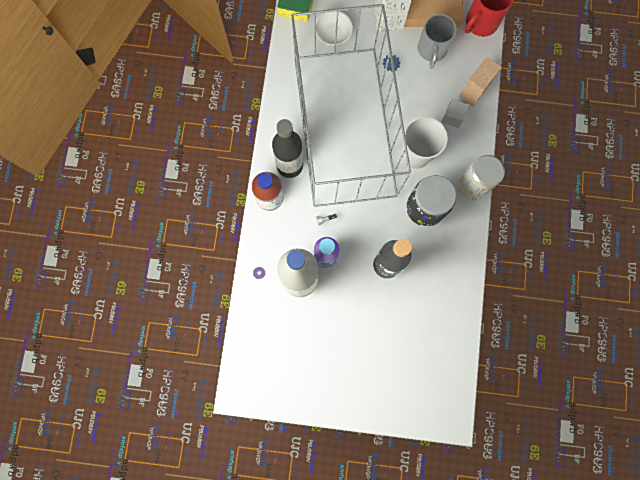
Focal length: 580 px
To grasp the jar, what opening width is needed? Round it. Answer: Something like 8cm.
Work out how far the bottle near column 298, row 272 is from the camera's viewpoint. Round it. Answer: It's 99cm away.
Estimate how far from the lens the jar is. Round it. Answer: It's about 115cm away.
